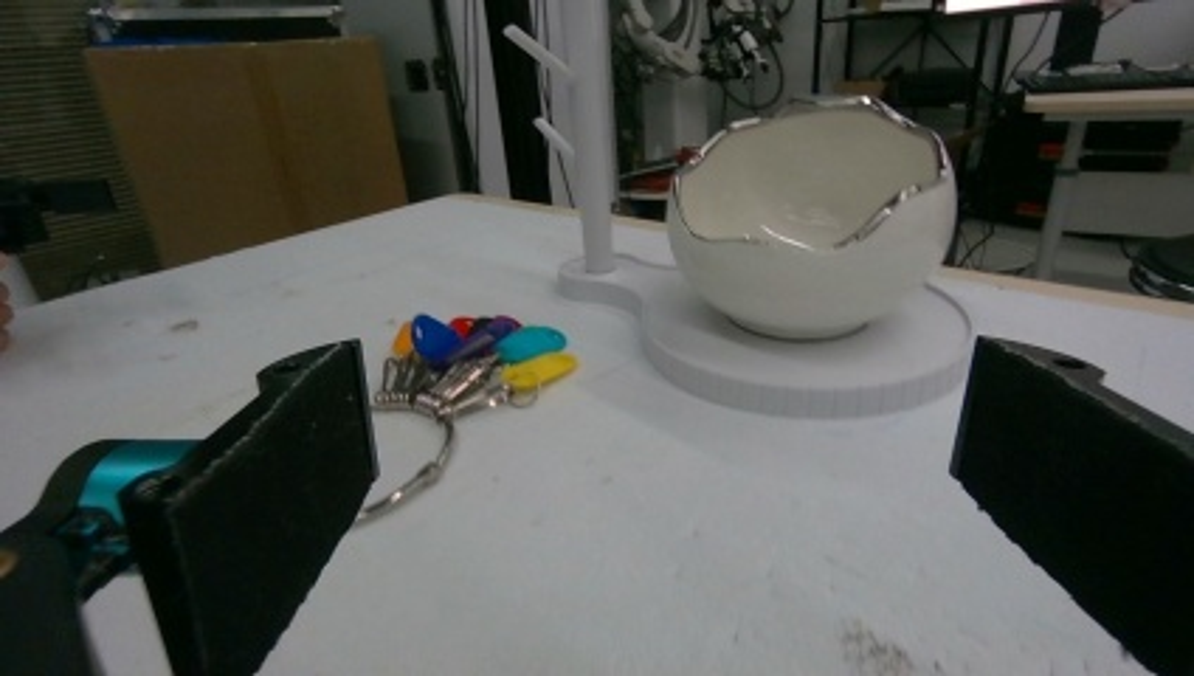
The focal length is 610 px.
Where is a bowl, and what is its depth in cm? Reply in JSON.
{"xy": [815, 195], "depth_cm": 34.3}
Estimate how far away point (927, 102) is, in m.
2.37
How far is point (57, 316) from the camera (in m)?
0.47
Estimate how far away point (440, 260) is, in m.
0.51
